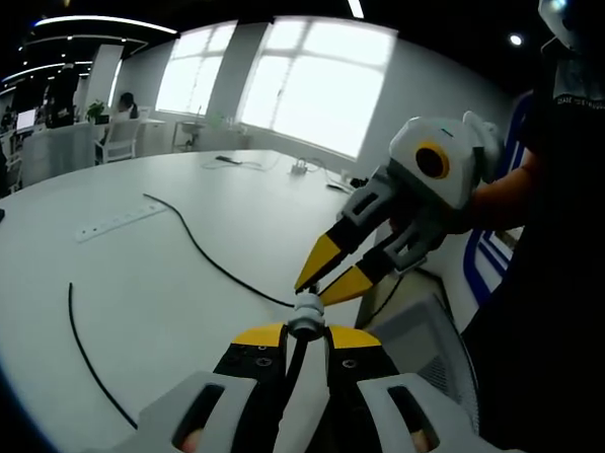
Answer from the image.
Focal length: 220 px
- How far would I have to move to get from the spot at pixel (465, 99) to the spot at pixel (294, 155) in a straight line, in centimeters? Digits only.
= 230.4
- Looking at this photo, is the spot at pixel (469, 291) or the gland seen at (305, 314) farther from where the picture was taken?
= spot at pixel (469, 291)
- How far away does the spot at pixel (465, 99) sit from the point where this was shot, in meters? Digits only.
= 1.601
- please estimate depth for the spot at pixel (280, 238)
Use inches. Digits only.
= 23.6
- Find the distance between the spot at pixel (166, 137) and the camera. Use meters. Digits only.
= 2.924
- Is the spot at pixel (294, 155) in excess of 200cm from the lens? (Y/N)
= Y
